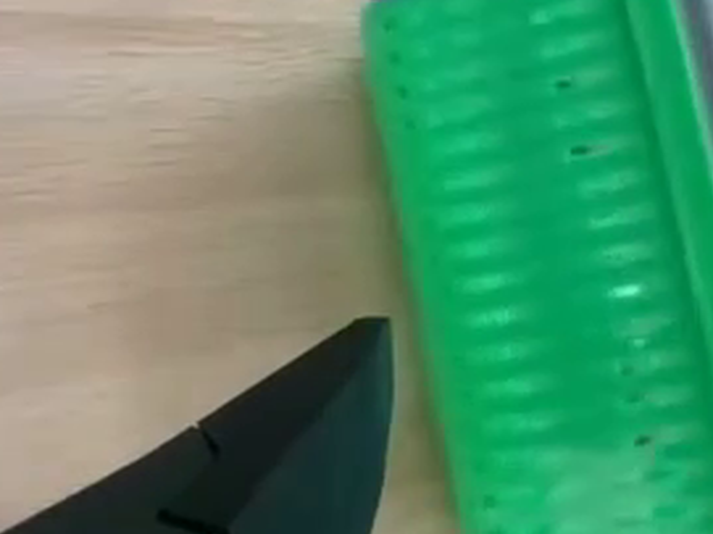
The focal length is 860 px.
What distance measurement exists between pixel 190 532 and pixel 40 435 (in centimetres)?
11.8

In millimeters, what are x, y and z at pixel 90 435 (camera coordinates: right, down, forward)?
(-48, 31, 174)

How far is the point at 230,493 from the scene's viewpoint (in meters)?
0.068

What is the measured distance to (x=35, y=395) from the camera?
172 mm

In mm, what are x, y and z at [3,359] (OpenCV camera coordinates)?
(-62, 16, 171)

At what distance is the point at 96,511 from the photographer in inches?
2.62

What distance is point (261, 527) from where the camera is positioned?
6.8cm

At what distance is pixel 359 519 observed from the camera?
0.304ft

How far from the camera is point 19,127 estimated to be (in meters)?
0.178

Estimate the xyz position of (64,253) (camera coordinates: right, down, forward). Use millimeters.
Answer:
(-54, -3, 178)

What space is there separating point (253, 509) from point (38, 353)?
11.8 centimetres

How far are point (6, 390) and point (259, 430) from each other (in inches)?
4.22

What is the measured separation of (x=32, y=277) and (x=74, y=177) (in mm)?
21

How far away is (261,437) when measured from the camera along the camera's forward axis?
0.076 meters

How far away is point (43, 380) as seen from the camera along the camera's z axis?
0.173m

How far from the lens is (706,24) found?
4.743 feet
